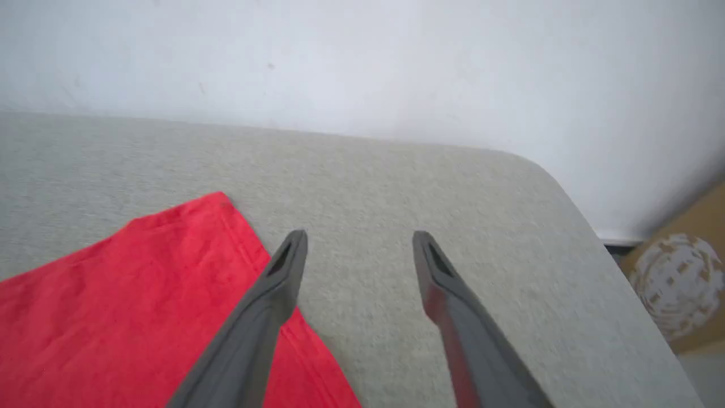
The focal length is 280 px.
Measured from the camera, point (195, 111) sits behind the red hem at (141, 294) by 312 millimeters.
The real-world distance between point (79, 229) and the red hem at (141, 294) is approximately 96 millimeters.
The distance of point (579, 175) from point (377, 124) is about 452 millimeters.
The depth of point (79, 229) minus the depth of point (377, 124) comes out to -290 millimeters.
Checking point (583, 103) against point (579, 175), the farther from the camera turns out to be point (579, 175).
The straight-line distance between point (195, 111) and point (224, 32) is 163 millimeters.
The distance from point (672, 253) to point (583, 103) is 422 millimeters.
